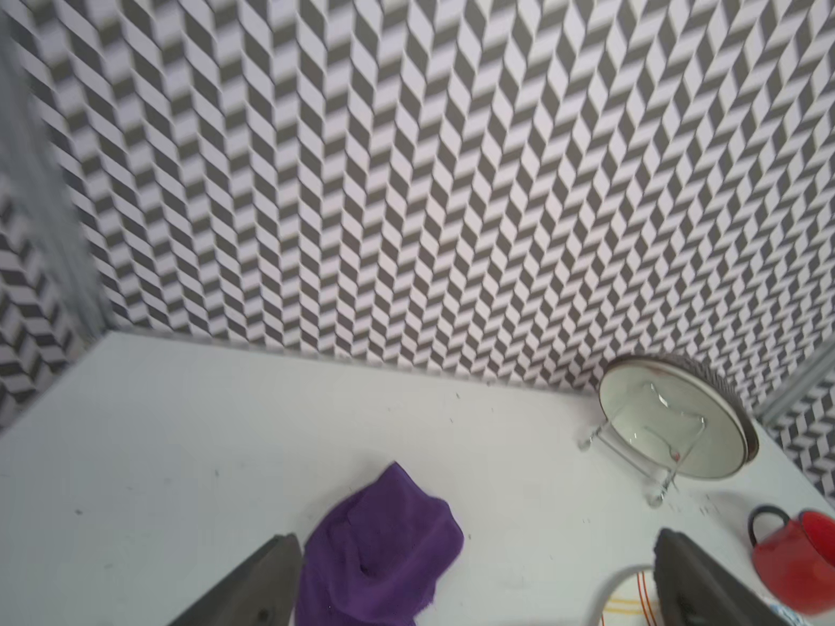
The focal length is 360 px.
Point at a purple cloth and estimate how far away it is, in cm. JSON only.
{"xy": [386, 541], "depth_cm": 35.9}
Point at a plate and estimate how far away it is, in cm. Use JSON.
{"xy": [649, 425], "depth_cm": 49.0}
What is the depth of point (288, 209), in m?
0.425
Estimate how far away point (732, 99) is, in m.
0.392
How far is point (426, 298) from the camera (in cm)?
51.4
